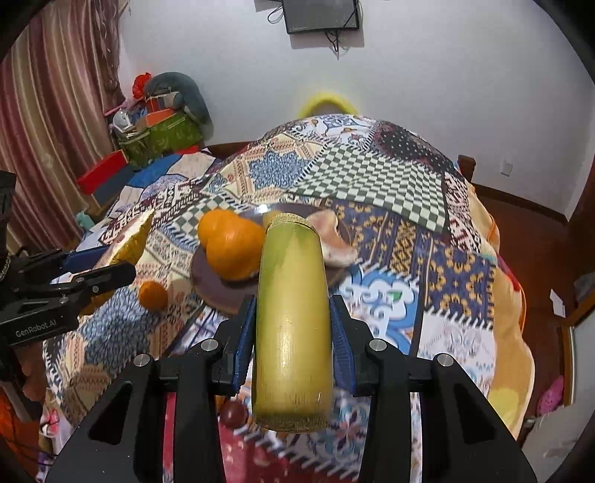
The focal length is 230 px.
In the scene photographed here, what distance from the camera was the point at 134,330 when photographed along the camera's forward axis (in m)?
0.21

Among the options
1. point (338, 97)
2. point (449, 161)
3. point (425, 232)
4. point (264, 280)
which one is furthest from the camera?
point (338, 97)

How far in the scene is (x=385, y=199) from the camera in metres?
0.32

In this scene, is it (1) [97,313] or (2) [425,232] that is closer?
(1) [97,313]

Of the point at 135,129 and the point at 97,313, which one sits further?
the point at 135,129

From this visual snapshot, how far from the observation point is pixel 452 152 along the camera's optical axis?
1.08 m

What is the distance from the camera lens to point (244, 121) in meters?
1.42

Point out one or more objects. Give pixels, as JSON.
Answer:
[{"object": "wall screen", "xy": [321, 14]}]

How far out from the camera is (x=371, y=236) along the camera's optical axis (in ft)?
0.91

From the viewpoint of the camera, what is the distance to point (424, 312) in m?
0.20

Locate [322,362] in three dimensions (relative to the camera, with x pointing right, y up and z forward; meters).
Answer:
(0.013, -0.047, 0.085)

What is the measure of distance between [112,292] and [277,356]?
13.8 cm

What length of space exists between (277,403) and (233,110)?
5.552 ft

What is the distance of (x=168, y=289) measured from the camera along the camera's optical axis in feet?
0.83

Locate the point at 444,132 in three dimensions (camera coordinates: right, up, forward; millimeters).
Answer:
(918, 679, 1020)

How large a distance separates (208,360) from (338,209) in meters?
0.29

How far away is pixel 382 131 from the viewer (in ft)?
1.58

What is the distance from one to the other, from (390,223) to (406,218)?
3.3cm
